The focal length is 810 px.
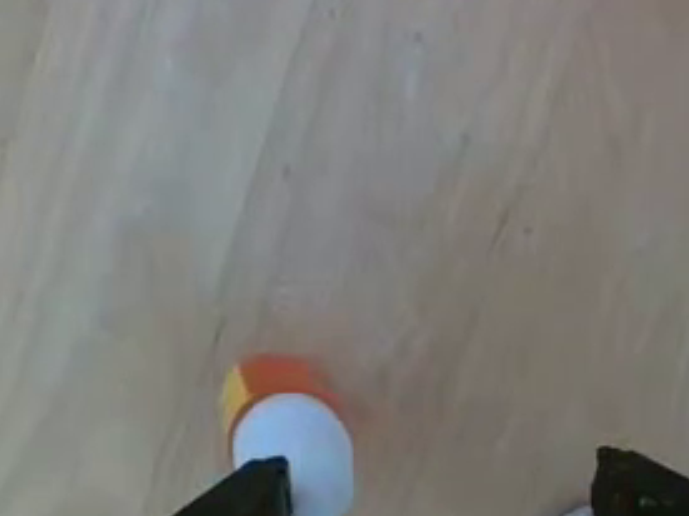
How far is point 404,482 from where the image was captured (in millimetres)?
152

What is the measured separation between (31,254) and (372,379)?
7.0 centimetres

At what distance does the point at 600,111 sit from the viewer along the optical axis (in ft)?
0.485

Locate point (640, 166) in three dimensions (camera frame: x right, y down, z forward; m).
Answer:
(0.053, -0.016, 0.147)

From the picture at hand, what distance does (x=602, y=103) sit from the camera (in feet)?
0.485

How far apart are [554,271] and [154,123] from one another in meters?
0.080

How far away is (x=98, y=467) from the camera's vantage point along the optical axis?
6.21 inches

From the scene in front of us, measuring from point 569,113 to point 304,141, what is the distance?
4.9 centimetres

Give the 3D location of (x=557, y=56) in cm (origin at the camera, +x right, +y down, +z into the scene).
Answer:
(3.8, -3.6, 14.9)

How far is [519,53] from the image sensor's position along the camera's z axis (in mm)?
149

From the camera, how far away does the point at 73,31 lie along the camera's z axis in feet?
0.518

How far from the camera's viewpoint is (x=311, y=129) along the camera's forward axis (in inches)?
6.03

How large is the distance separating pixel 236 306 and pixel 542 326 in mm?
58

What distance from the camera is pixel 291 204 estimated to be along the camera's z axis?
154 mm
